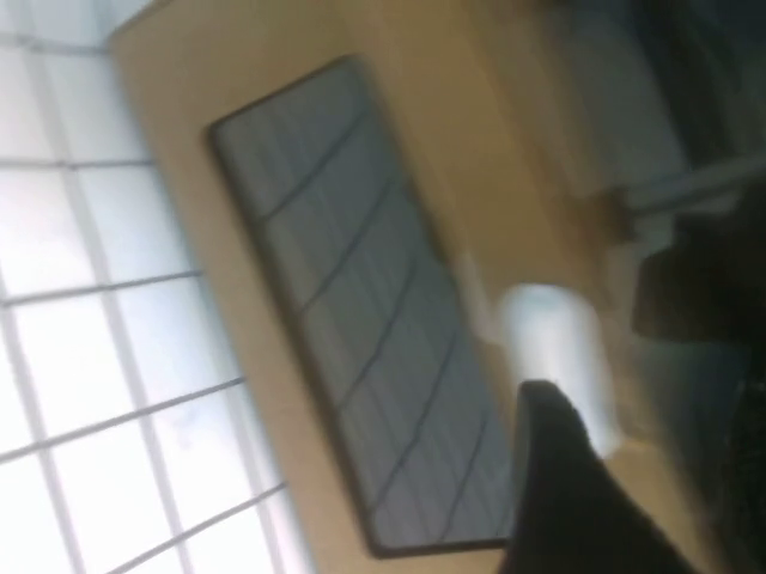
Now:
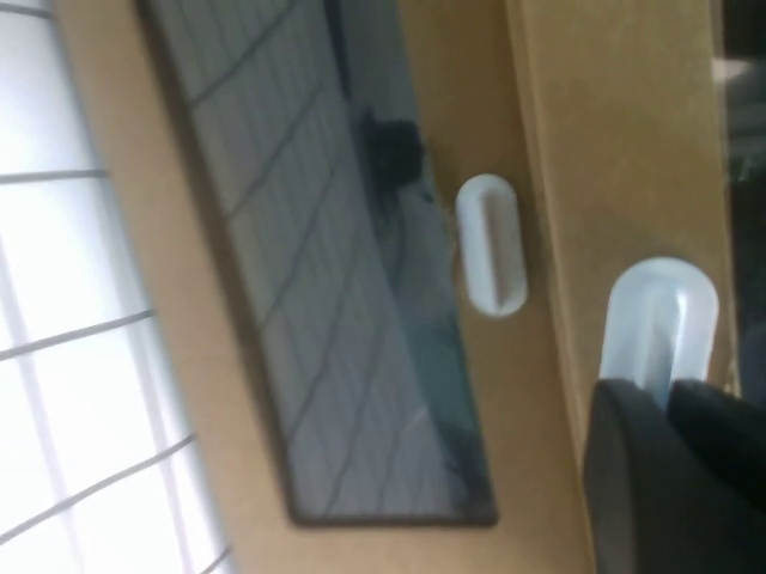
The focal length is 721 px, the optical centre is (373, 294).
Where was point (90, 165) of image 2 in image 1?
[187, 268]
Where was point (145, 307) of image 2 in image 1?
[238, 375]
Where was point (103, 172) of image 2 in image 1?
[199, 272]
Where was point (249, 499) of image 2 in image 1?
[332, 533]
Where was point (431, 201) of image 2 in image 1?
[445, 263]
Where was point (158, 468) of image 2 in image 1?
[255, 509]
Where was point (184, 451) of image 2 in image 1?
[278, 496]
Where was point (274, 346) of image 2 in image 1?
[339, 397]
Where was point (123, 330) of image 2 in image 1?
[221, 393]
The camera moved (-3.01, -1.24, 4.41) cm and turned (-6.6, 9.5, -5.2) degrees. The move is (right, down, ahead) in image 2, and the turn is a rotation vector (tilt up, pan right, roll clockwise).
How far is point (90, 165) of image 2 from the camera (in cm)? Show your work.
In image 1: (187, 268)
Lens distortion: small
Without the rotation = (187, 268) rotated by (6.6, -9.5, 5.2) degrees = (57, 156)
Shift in x = 57 - 90 = -33 px
Pixels from centre = 57 - 373 = -316 px
Depth = (focal length * move right - pixels from centre * move ahead) / shift = (721 * (-3.01) - (-316) * 4.41) / (-33) = (-2170.21 - (-1393.56)) / (-33) = -776.65 / (-33) = 23.5 cm
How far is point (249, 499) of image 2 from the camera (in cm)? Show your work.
In image 1: (332, 533)
Lens distortion: small
Without the rotation = (332, 533) rotated by (6.6, -9.5, 5.2) degrees = (195, 439)
Shift in y = 439 - 499 = -60 px
Pixels from centre = 439 - 294 = 145 px
Depth = (focal length * move down - pixels from centre * move ahead) / shift = (721 * (-1.24) - 145 * 4.41) / (-60) = (-894.04 - 639.45) / (-60) = -1533.49 / (-60) = 25.6 cm
